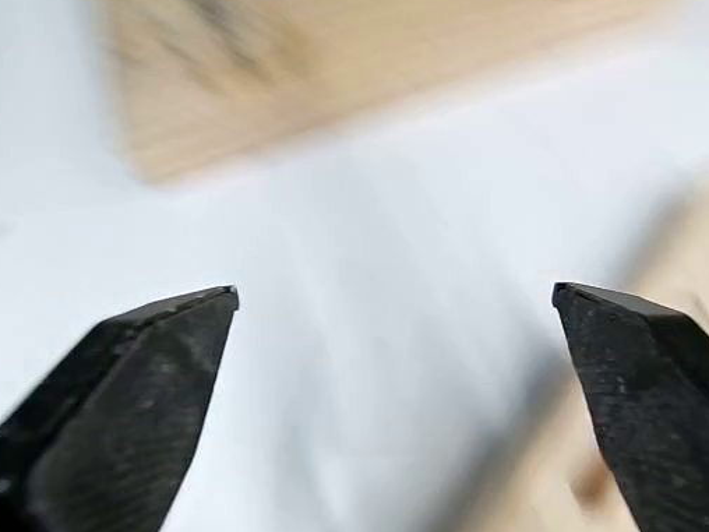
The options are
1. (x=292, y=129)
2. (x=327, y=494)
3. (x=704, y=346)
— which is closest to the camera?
(x=704, y=346)

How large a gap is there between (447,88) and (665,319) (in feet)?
0.534

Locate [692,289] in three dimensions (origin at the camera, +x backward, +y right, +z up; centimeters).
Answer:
(-15.1, 12.8, -0.9)

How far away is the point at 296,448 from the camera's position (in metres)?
0.145

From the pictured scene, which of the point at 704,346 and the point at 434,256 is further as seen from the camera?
the point at 434,256

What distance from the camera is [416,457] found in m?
0.142

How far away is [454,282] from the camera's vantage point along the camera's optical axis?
0.163 metres

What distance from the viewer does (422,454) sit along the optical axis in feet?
0.465

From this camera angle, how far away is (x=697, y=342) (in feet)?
0.194

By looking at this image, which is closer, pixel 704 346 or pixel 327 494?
pixel 704 346

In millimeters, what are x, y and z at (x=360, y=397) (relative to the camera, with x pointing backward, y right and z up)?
(-151, 2, -47)

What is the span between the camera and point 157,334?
70 millimetres

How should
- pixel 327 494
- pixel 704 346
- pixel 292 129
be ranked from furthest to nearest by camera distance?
pixel 292 129 → pixel 327 494 → pixel 704 346

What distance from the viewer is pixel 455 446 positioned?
0.462 ft

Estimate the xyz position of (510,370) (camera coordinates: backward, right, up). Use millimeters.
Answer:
(-147, 56, -38)

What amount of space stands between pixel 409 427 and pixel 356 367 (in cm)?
2.8

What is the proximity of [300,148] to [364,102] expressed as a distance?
0.037 metres

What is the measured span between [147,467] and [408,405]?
9.9cm

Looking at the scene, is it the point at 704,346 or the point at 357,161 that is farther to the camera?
the point at 357,161

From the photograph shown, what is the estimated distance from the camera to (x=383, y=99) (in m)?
0.197

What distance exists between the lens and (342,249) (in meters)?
0.174

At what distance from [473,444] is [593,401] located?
7.2cm

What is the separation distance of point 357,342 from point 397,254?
0.039 metres
